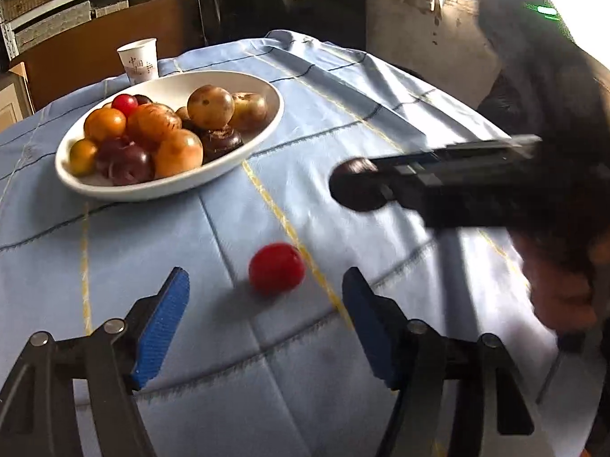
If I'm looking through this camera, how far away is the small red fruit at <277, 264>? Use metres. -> 0.148
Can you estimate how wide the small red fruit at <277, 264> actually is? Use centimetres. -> 3.1
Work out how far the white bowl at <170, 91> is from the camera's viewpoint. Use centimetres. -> 35.7
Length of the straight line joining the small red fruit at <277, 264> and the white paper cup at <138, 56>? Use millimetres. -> 429
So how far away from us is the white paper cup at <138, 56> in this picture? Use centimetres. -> 38.4
